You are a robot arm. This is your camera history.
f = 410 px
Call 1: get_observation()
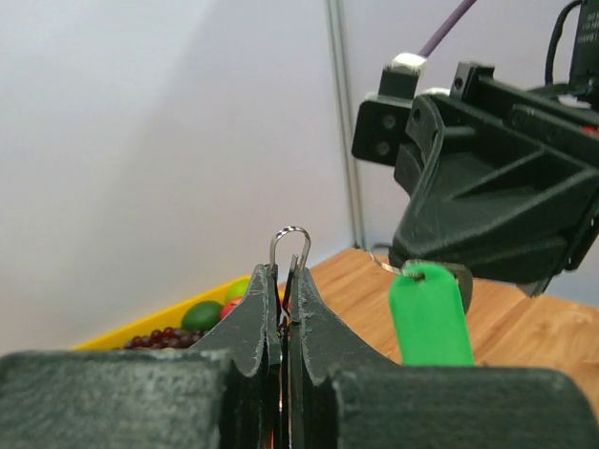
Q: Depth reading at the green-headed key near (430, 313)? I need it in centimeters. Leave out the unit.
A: 12.5
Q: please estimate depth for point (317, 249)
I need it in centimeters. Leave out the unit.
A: 105.4
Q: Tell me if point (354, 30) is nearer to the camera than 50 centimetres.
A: No.
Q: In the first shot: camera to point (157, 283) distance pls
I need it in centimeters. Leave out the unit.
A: 78.0
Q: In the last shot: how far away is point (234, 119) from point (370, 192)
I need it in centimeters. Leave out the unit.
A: 41.6
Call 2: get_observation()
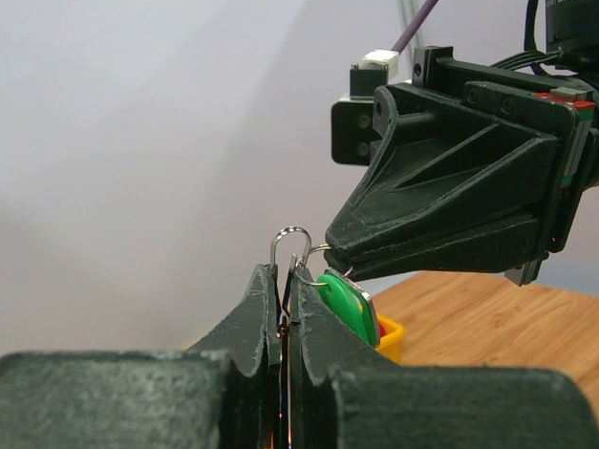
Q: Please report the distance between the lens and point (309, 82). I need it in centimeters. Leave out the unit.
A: 85.4
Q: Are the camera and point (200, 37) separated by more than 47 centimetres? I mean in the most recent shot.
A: Yes.
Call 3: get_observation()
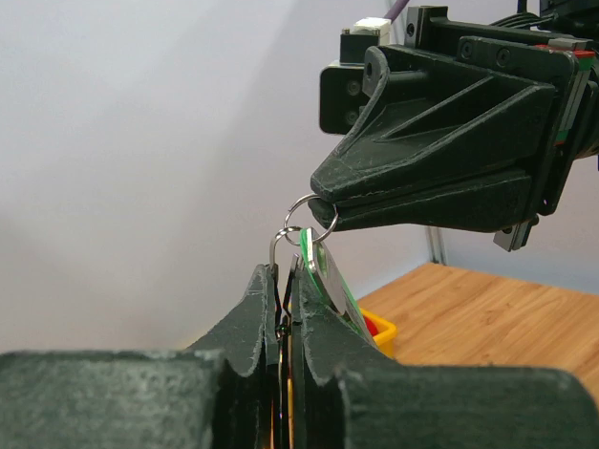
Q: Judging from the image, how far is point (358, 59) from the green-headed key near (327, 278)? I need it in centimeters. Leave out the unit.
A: 17.4
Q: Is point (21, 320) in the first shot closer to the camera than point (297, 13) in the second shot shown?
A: Yes.
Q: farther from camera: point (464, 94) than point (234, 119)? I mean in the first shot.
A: No.
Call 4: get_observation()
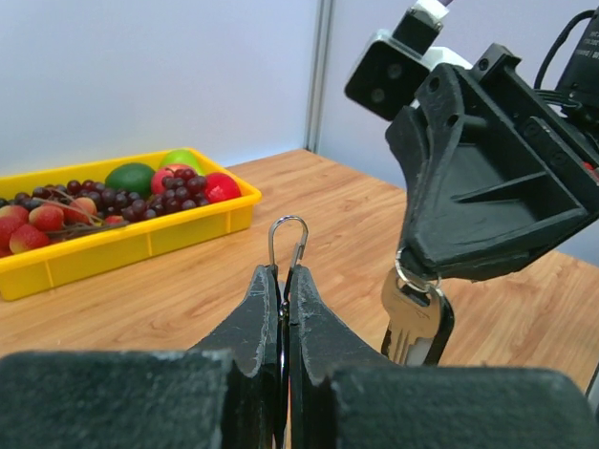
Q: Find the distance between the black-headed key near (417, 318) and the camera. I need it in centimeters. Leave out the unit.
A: 13.9
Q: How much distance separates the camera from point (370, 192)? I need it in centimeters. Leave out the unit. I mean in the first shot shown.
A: 108.0
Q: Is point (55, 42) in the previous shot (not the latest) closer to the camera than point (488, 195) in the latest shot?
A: No.
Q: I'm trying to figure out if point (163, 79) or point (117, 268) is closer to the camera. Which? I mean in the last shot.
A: point (117, 268)
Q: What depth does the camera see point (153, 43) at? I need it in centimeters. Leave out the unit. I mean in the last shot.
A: 69.5
